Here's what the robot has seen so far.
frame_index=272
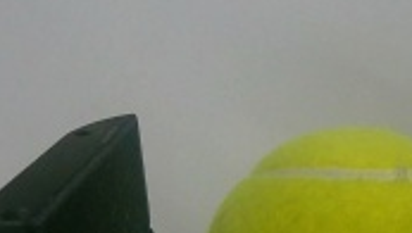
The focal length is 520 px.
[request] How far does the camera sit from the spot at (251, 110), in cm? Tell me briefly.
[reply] About 17.5 cm.
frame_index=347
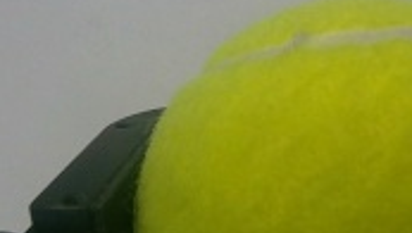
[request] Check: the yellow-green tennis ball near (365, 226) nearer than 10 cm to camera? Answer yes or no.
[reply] yes
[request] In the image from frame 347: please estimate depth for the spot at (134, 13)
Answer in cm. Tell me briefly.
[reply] Around 16.0 cm.
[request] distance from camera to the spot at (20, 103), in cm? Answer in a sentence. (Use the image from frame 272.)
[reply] The camera is 21.5 cm from the spot at (20, 103).
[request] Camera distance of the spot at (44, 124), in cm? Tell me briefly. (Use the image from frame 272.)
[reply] Depth: 20.7 cm.
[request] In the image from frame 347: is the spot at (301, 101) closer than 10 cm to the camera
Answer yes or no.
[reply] yes
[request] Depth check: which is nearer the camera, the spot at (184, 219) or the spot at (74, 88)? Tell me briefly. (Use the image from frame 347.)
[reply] Going with the spot at (184, 219).
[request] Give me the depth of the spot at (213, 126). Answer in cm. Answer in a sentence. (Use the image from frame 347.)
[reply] The spot at (213, 126) sits about 6.7 cm away.
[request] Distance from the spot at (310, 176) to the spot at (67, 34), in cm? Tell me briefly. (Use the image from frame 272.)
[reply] Straight line: 15.0 cm.
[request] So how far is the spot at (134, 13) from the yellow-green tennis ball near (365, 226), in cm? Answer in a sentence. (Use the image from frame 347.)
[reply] It comes to 11.9 cm.
